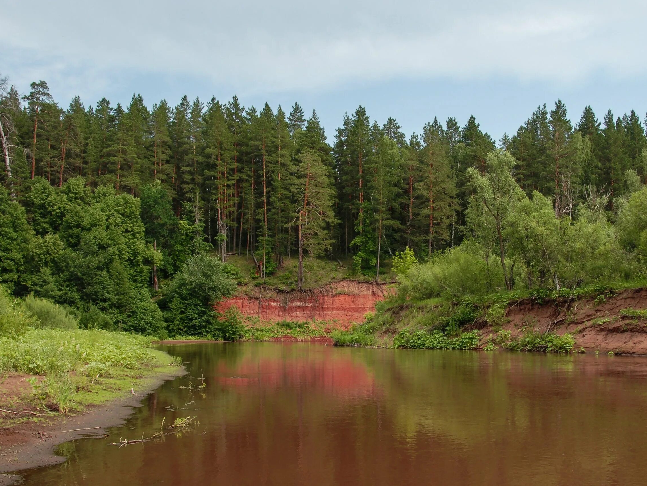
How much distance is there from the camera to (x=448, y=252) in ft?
140

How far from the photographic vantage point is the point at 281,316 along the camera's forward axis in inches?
2216

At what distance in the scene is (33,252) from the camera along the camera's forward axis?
4771 centimetres

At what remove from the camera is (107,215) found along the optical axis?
52.9 m

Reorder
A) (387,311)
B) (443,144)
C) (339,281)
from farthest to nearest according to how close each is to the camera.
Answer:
1. (443,144)
2. (339,281)
3. (387,311)

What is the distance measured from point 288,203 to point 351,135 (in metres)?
14.5

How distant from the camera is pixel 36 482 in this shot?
21.7 ft

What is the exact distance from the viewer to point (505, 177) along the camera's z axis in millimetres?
35316

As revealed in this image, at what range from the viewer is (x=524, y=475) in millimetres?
6576

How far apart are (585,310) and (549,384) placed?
1521cm

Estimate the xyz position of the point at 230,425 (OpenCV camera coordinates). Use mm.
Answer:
(-1829, 3585, 9997)

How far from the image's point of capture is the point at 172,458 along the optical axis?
7690 millimetres

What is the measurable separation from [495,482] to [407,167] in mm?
58822

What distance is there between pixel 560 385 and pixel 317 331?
137ft

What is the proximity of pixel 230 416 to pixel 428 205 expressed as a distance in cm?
5176

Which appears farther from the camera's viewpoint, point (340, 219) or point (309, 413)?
point (340, 219)

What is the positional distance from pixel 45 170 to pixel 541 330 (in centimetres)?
5505

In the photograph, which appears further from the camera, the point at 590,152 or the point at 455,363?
the point at 590,152

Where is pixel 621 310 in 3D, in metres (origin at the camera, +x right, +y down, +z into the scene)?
(14.98, 3.39, 25.05)

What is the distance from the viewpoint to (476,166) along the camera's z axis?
200 feet

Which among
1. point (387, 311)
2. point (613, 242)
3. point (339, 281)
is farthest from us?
point (339, 281)

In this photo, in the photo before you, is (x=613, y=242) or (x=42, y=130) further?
(x=42, y=130)

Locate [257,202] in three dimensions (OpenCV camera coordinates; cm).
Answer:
(-832, -518, 6433)
